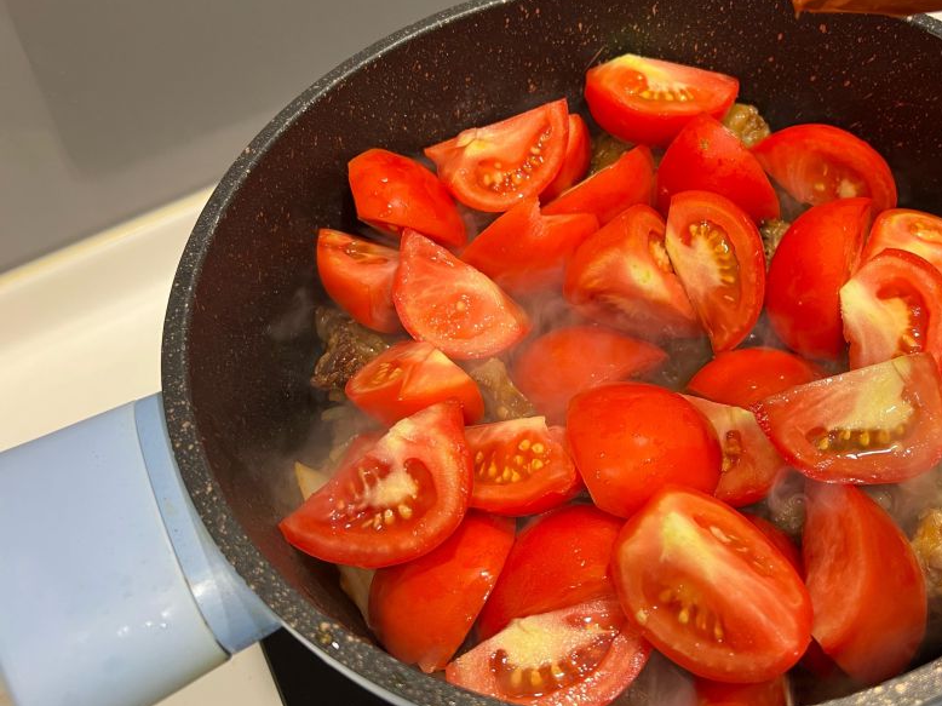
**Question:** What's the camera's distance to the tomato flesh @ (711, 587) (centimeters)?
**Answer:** Roughly 35.8cm.

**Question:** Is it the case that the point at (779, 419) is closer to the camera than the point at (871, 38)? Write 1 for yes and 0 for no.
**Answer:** 1

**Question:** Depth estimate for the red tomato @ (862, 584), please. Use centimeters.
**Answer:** Roughly 36.9cm.

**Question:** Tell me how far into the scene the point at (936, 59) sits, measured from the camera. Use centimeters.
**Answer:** Roughly 44.8cm.

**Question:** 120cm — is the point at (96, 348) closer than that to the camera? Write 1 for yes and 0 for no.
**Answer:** 1

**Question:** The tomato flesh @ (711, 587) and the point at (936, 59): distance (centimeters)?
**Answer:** Roughly 19.2cm.

